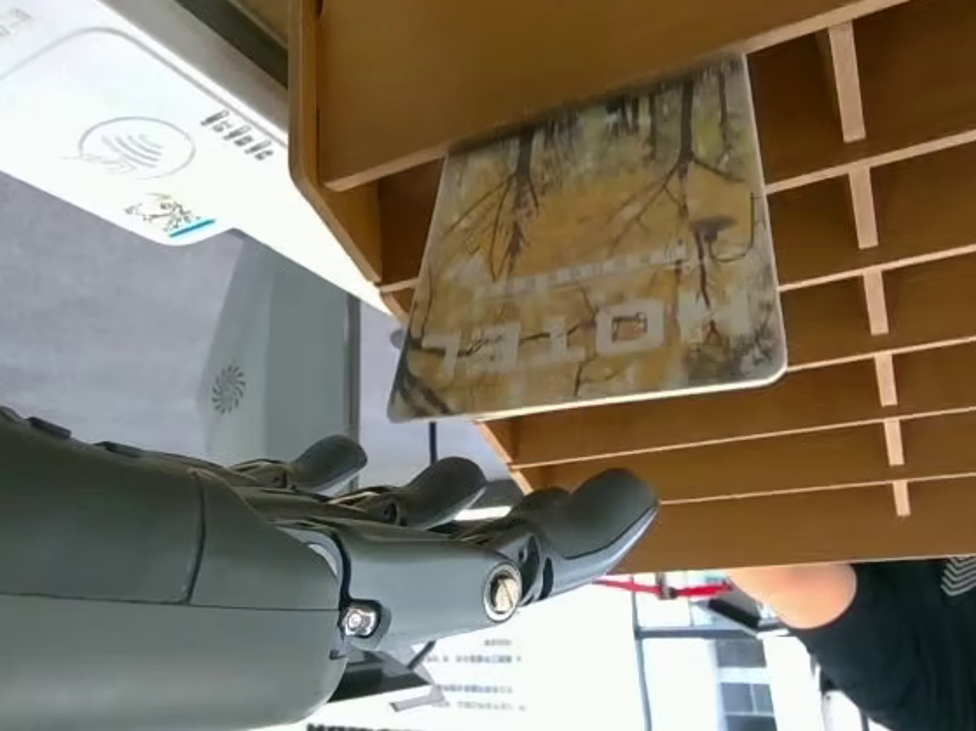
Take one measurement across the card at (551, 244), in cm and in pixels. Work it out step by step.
Actual size ~ 5.3 cm
Endpoints: (423, 261), (766, 218)
Apparent size = sqrt((766 - 423)**2 + (261 - 218)**2) = 346 px
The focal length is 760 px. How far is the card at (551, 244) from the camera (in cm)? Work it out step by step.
Distance from the camera = focal length * actual size / apparent size = 760 * 5.3 / 346 = 11.6 cm
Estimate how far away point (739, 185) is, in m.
0.106
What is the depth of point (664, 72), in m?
0.120
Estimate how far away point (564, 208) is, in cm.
12.0
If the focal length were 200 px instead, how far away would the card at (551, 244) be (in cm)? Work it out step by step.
Distance from the camera = focal length * actual size / apparent size = 200 * 5.3 / 346 = 3.1 cm
